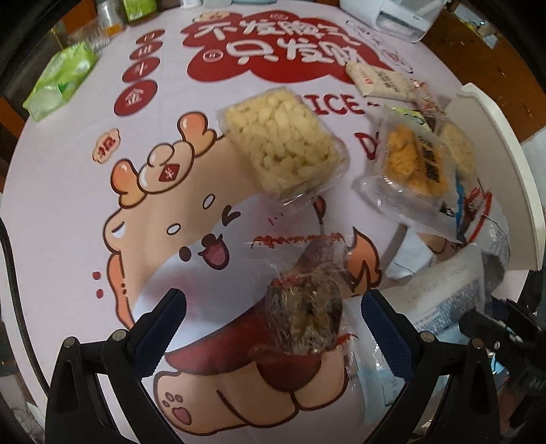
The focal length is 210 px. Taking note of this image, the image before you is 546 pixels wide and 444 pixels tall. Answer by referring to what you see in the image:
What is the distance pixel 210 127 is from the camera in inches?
6.21

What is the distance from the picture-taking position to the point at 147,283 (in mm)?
126

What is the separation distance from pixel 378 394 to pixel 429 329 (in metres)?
0.060

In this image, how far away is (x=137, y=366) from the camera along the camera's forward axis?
5.5cm

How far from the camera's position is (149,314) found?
3.12 inches

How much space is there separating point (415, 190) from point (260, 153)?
4.61 inches

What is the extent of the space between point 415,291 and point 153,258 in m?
0.185

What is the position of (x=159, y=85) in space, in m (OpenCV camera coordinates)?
(-0.123, -0.161, 0.165)

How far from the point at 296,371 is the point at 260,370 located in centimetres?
2.6

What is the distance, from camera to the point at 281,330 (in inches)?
4.21

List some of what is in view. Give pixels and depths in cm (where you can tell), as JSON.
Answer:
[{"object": "white appliance", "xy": [392, 17]}, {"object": "orange snack pack", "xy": [409, 164], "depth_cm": 13.1}, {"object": "puffed-rice block", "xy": [280, 143], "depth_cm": 12.9}, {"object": "small brown clear-wrapped snack", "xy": [303, 314]}, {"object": "green tissue pack", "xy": [57, 81]}]

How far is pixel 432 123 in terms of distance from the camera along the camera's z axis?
18.1 centimetres

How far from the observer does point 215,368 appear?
11.9 centimetres

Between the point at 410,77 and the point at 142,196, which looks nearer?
the point at 142,196

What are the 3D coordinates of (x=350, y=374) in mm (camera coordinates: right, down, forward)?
(62, 111, 128)

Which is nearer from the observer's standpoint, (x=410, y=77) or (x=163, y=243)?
(x=163, y=243)

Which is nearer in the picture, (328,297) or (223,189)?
(328,297)

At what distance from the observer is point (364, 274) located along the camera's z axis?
0.147m
